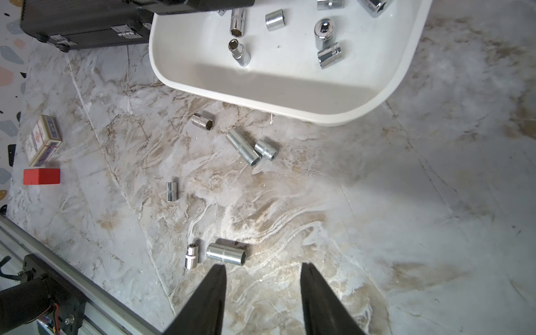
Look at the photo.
**If the arm must approach the long chrome socket at (235, 138) from the side without crossing over the short socket at (324, 27) in the image, should it come from the right or left?
A. right
B. left**
B.

**Horizontally in the camera view, the space between the long chrome socket at (235, 138) and the short socket at (324, 27) lies on which side of the short socket at (324, 27), right or left?
A. right
B. left**
B.

